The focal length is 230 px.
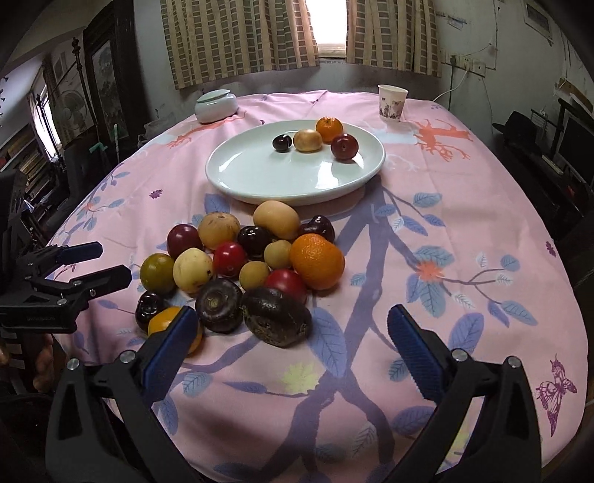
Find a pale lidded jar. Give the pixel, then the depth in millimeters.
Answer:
[216,107], 559 millimeters

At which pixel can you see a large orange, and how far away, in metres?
(316, 261), 0.162 metres

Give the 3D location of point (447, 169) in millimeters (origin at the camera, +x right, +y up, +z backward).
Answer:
(236, 113, -282)

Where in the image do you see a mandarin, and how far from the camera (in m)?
[329,129], 0.339 m

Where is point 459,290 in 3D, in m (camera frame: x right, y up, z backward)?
(0.143, -0.041, -0.157)

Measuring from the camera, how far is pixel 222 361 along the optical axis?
14.4cm

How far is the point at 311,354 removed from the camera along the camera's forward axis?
0.148 m

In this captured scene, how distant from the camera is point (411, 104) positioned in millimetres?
547

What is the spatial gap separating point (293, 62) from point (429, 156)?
3.191 feet

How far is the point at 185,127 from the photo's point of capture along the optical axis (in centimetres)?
59.4

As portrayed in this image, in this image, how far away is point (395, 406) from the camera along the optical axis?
104 mm

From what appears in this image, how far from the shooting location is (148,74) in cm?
108.1

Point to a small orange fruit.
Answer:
[163,322]

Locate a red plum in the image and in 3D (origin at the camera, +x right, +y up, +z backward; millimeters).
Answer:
[344, 147], at (71, 134, -295)

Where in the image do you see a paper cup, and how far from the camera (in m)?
(392, 102), 0.414 m

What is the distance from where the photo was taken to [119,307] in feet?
0.581

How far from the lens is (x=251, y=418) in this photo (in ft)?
0.327

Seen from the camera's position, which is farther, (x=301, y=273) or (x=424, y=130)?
(x=424, y=130)

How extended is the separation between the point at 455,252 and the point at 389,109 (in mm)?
407

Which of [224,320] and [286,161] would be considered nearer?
[224,320]

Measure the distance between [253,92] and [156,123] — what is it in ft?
1.955

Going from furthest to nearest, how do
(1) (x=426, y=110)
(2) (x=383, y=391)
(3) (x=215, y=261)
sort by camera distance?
(1) (x=426, y=110) → (3) (x=215, y=261) → (2) (x=383, y=391)

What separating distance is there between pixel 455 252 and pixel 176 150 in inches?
22.32
